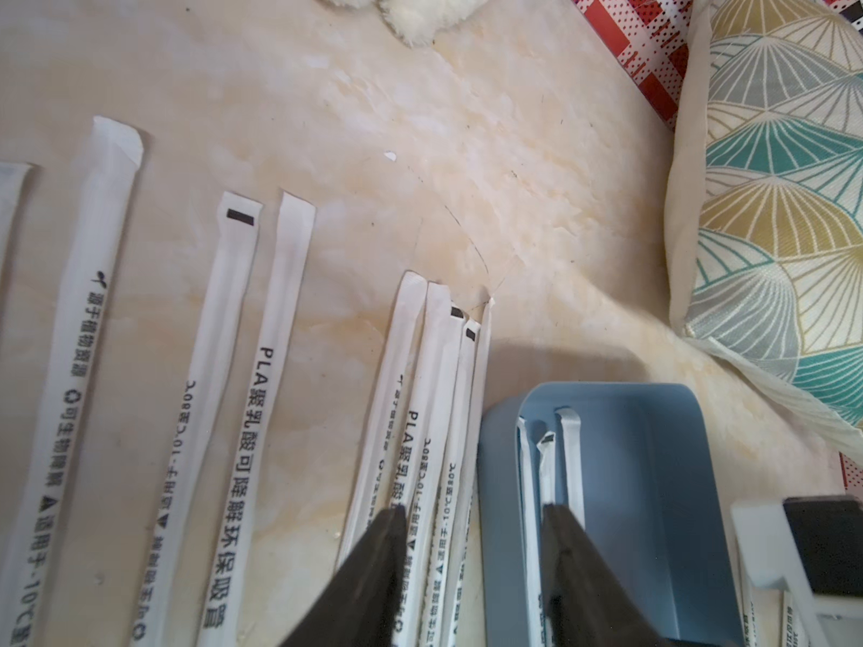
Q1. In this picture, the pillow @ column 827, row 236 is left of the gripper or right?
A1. Right, I think.

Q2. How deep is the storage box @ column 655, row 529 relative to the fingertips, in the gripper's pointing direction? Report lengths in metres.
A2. 0.113 metres ahead.

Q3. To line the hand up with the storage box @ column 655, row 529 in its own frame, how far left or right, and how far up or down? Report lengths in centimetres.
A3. You'd move 13.6 centimetres to the right and 16.3 centimetres down.

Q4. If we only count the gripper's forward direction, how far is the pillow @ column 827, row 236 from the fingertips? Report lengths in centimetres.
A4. Estimated 16.6 centimetres.

